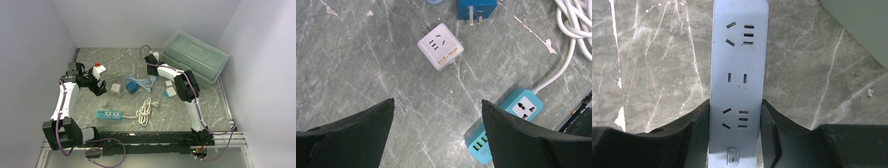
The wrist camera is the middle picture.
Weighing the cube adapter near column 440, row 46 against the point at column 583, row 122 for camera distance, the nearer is the cube adapter near column 440, row 46.
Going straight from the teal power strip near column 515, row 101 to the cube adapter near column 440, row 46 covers 6.5 inches.
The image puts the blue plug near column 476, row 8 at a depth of 9.6 inches.
